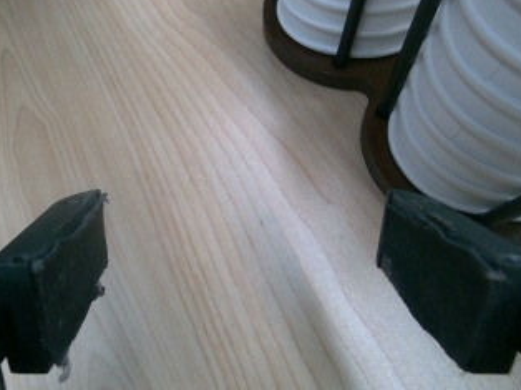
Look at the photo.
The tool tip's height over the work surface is 6.1 centimetres.
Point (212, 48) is 0.0 centimetres above the work surface.
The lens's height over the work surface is 16.7 centimetres.
